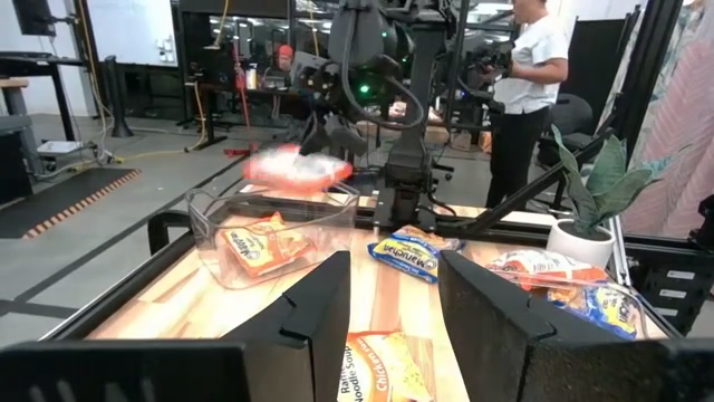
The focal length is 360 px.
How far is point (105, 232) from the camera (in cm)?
237.8
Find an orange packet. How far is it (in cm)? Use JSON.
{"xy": [269, 245], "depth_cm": 54.7}
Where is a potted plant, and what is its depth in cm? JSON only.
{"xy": [604, 195], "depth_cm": 55.9}
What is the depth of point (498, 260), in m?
0.594
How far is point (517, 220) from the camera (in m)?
0.779
